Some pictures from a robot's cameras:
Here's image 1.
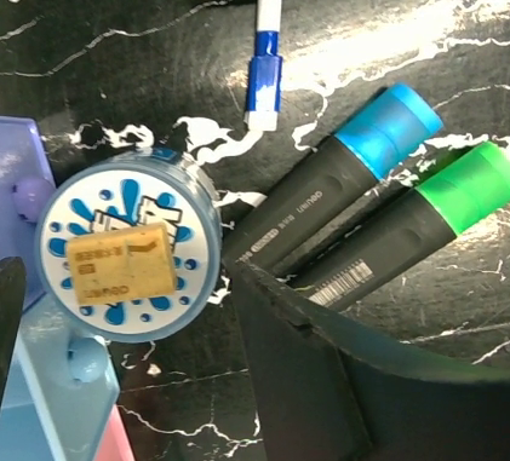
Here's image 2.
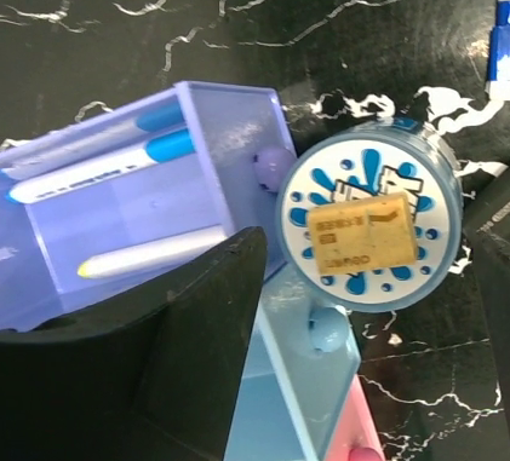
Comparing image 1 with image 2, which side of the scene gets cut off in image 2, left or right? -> right
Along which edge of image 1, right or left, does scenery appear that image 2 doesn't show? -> right
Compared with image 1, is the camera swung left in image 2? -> yes
